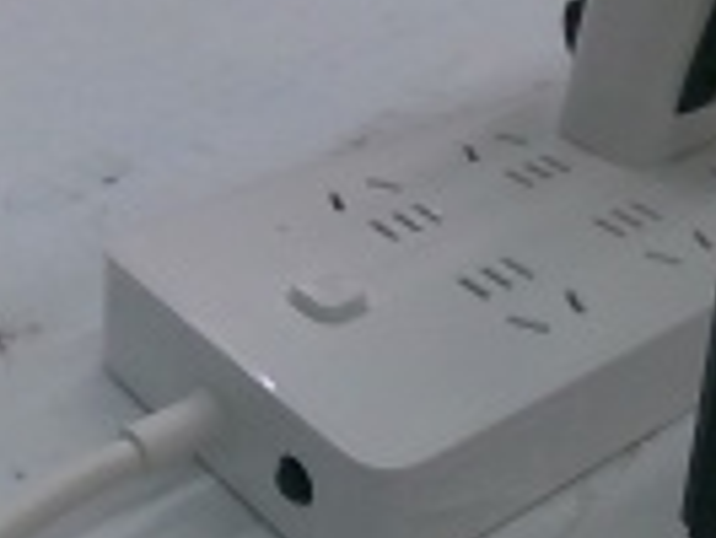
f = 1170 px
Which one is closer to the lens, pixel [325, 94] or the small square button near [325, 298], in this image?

The small square button near [325, 298].

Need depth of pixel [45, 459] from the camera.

22.1 centimetres.

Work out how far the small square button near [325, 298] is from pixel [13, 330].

7.9 centimetres.

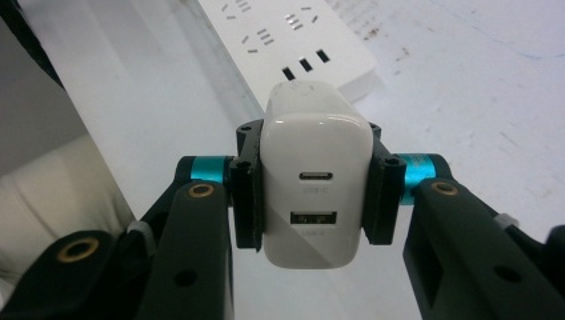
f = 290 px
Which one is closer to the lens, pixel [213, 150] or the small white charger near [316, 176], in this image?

The small white charger near [316, 176].

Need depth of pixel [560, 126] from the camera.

19.6 centimetres.

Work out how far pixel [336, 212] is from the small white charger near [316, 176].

1.5 centimetres.

